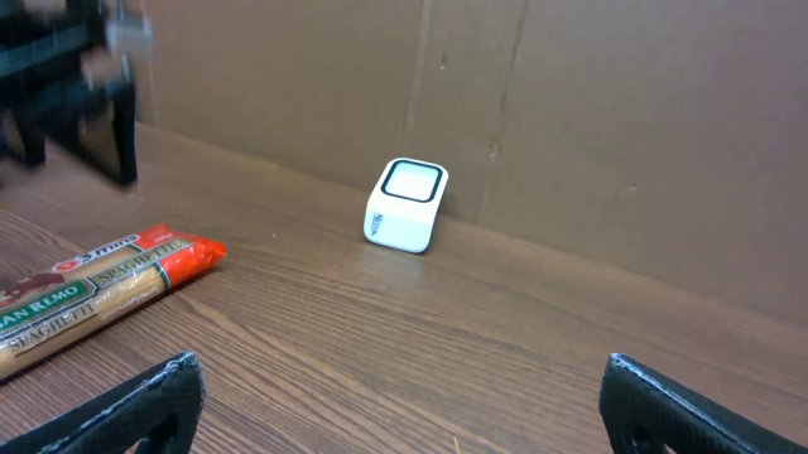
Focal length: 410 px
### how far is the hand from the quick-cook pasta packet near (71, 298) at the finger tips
approximately 346 mm

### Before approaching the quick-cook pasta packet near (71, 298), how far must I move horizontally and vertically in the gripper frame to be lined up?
left: 262 mm, then down: 115 mm

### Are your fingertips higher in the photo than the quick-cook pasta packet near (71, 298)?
no

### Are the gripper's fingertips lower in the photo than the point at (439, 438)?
no

